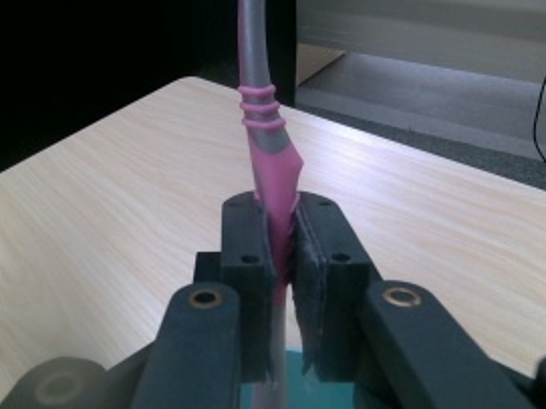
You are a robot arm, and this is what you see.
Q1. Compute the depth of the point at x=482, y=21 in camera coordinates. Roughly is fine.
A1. Maybe 53 in.

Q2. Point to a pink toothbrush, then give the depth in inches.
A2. x=268, y=154, 4 in

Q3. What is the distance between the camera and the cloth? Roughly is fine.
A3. I can't tell, because I don't see any cloth.

